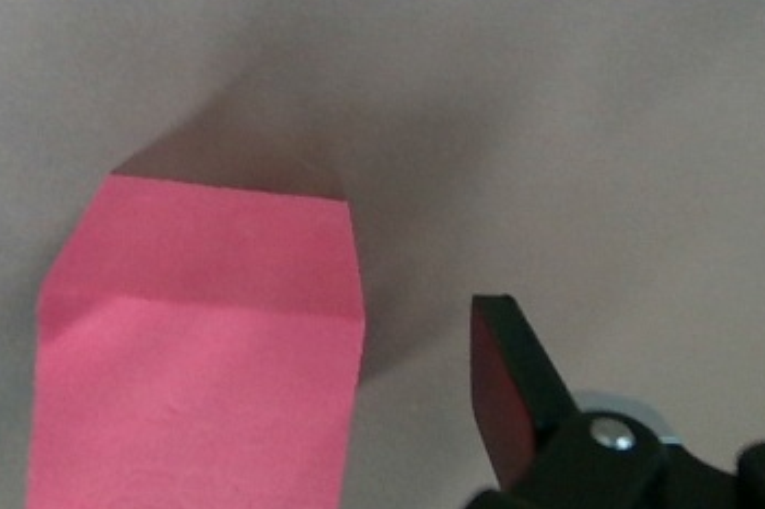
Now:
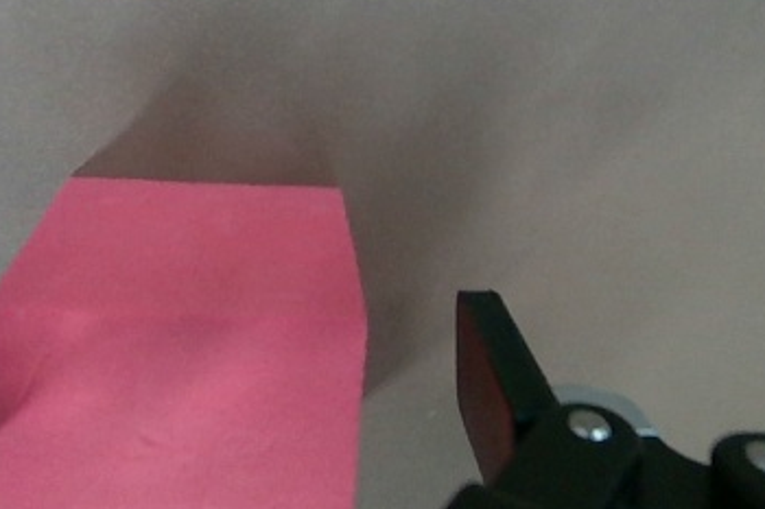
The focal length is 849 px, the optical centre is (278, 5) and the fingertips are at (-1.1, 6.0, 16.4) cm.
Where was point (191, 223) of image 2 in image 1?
[216, 224]
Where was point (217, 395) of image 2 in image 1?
[232, 373]
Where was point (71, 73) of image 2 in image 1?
[115, 80]
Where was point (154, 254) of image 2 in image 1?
[186, 249]
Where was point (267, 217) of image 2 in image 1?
[284, 221]
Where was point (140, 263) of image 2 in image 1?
[175, 257]
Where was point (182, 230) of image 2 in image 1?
[209, 229]
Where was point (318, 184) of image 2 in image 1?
[329, 194]
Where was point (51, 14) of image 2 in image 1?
[101, 25]
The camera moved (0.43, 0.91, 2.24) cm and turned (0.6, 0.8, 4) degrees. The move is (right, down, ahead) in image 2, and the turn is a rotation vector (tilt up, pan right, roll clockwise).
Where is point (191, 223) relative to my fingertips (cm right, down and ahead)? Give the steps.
Same point in image 1: (216, 224)
Lens distortion: small
Without the rotation = (216, 224) rotated by (-0.6, -0.8, -4) degrees = (220, 238)
Shift in x = 220 - 191 = 29 px
Pixels from centre = 220 - 278 = -58 px
Depth = (focal length · move right - pixels from centre · move ahead) / shift = (849 · 0.43 - (-58) · 2.24) / 29 = (365.07 - (-129.92)) / 29 = 494.99 / 29 = 17.1 cm
Right of the camera = (x - centre x) · depth / focal length = (191 - 278) · 17.1 / 849 = -1.8 cm
Down from the camera = (y - centre y) · depth / focal length = (223 - 5) · 17.1 / 849 = 4.4 cm
Offset = (right, down, depth) - fingertips = (-1.8, 4.4, 17.1) - (-1.1, 6.0, 16.4) = (-0.7, -1.6, 0.7) cm
Between the fingers? maybe
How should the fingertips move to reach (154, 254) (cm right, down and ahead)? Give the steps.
Same point in image 1: (186, 249)
Lens distortion: small
Without the rotation = (186, 249) rotated by (-0.6, -0.8, -4) degrees = (191, 265)
Shift in x = 191 - 154 = 37 px
Pixels from centre = 191 - 278 = -87 px
Depth = (focal length · move right - pixels from centre · move ahead) / shift = (849 · 0.43 - (-87) · 2.24) / 37 = (365.07 - (-194.88)) / 37 = 559.95 / 37 = 15.1 cm
Right of the camera = (x - centre x) · depth / focal length = (154 - 278) · 15.1 / 849 = -2.2 cm
Down from the camera = (y - centre y) · depth / focal length = (254 - 5) · 15.1 / 849 = 4.4 cm
Offset = (right, down, depth) - fingertips = (-2.2, 4.4, 15.1) - (-1.1, 6.0, 16.4) = (-1.1, -1.6, -1.3) cm
Between the fingers? maybe
